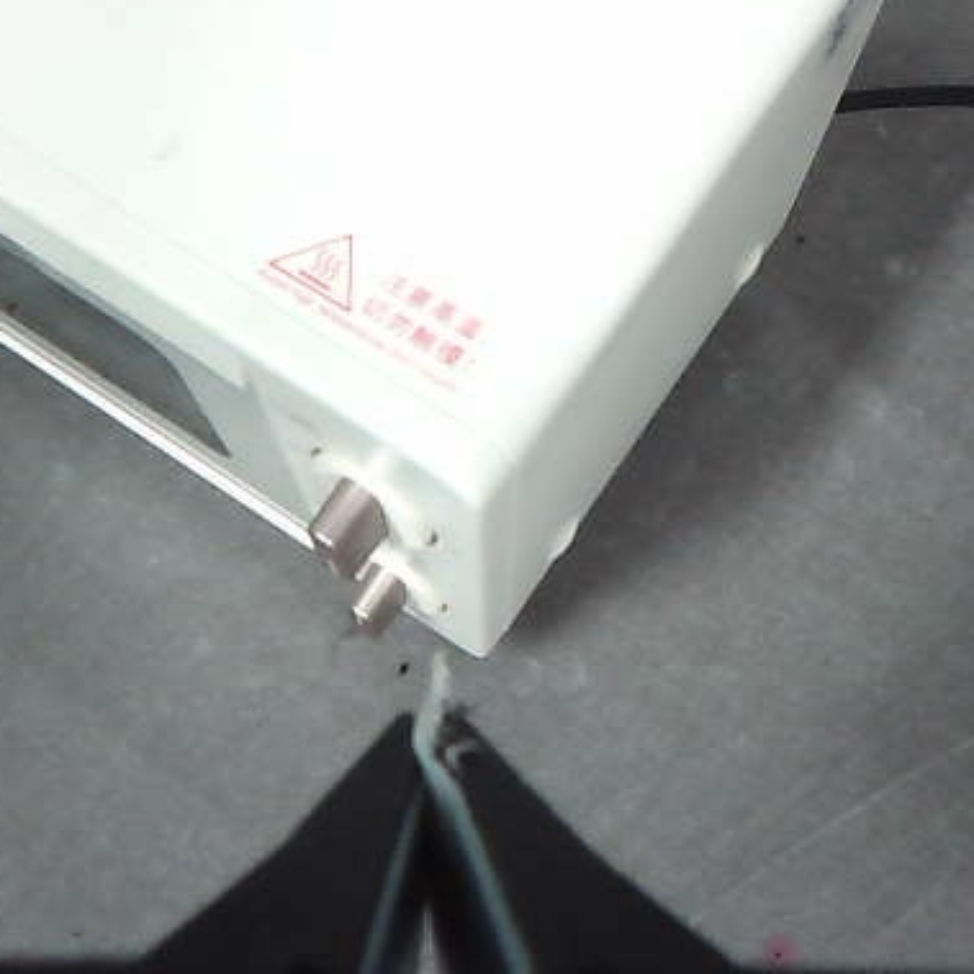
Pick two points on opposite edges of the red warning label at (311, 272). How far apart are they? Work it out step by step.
Real size ≈ 1.6 cm
Edge pixels: (276, 272), (350, 272)
Size in pixels = 350 − 276 = 74 px
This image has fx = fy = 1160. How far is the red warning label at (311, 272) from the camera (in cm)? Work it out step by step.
Depth = focal length × real size ÷ size in pixels = 1160 × 1.6 ÷ 74 = 25.1 cm
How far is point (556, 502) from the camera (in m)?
0.31
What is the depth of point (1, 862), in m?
0.41
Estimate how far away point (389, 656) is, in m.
0.42
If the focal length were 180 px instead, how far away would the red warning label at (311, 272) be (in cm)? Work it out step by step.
Depth = focal length × real size ÷ size in pixels = 180 × 1.6 ÷ 74 = 3.9 cm
